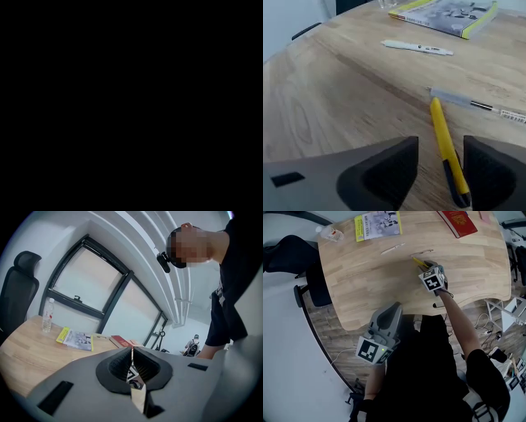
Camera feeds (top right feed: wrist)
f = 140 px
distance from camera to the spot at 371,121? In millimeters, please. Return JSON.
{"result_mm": 167}
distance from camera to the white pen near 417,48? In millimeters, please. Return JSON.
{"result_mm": 217}
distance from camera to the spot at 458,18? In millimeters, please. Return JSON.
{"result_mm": 238}
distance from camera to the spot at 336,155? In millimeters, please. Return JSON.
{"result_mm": 85}
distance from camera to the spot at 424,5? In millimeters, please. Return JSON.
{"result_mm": 330}
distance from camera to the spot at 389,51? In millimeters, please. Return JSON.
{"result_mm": 245}
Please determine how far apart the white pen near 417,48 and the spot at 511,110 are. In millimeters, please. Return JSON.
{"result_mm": 175}
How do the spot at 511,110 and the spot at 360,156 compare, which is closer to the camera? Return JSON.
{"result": "spot at 360,156"}
